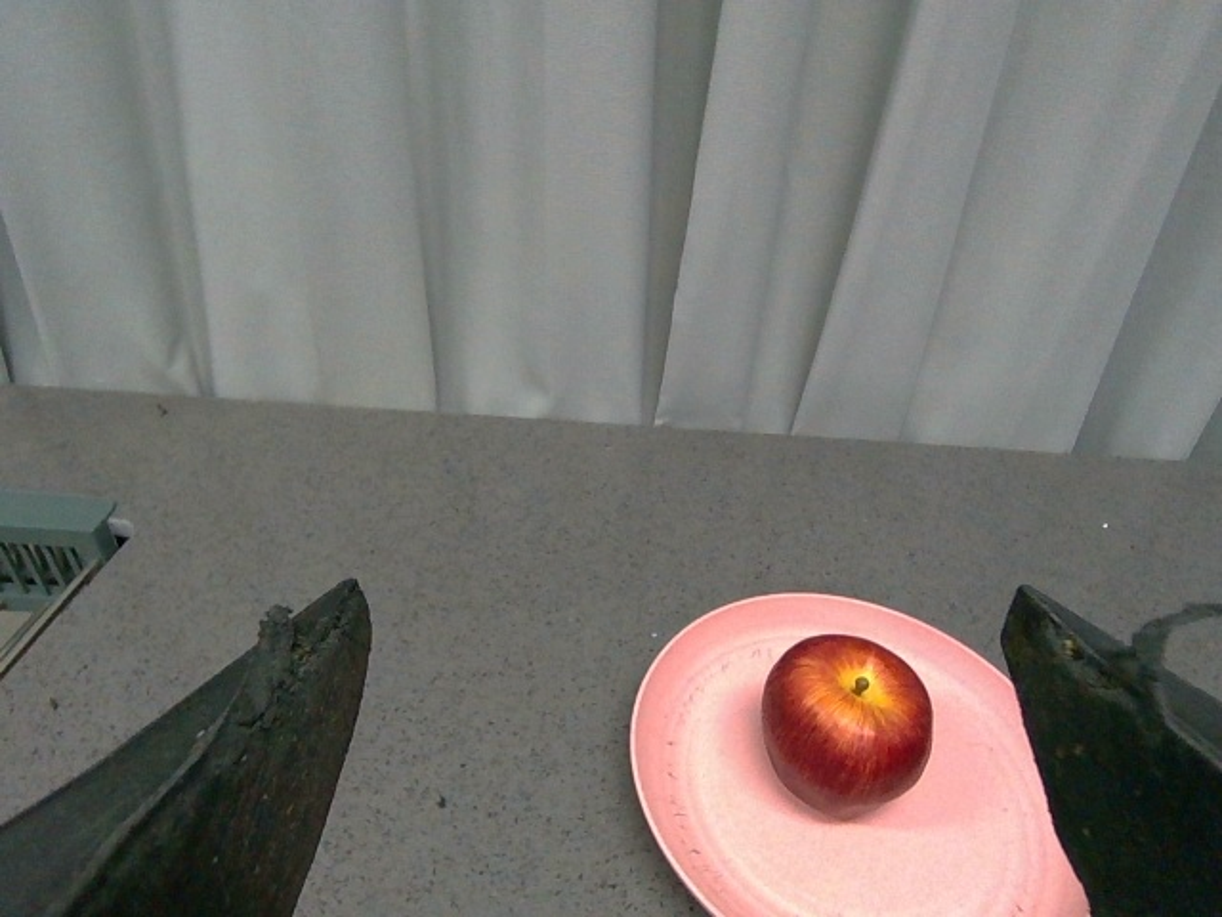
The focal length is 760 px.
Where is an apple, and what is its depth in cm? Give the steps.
Location: (846, 705)
Opposite edges: (847, 635), (847, 816)
Span in the image = 816 - 635 = 181 px
True span ~ 8.4 cm
Distance = focal length * true span / span in the image = 760 * 8.4 / 181 = 35.3 cm
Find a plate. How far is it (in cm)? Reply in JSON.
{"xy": [965, 845], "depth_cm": 36.3}
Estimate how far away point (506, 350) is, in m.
0.671
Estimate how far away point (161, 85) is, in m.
0.567
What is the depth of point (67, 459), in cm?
60.8
